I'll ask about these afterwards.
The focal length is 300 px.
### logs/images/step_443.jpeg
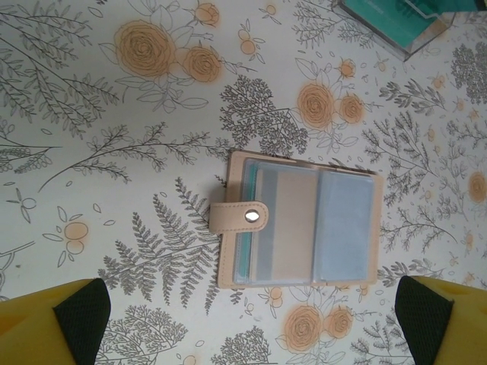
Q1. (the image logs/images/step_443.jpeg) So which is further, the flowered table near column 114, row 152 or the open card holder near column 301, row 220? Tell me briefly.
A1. The open card holder is the farther one.

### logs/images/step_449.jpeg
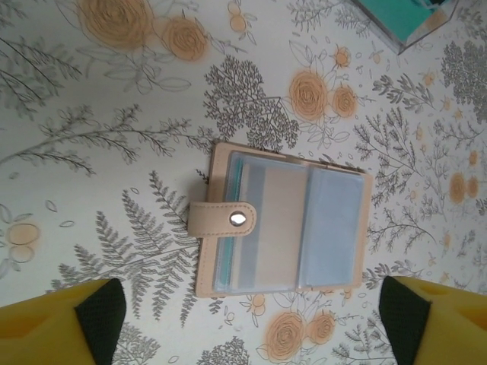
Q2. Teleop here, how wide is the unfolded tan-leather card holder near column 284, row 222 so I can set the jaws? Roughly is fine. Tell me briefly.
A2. Approximately 10 centimetres.

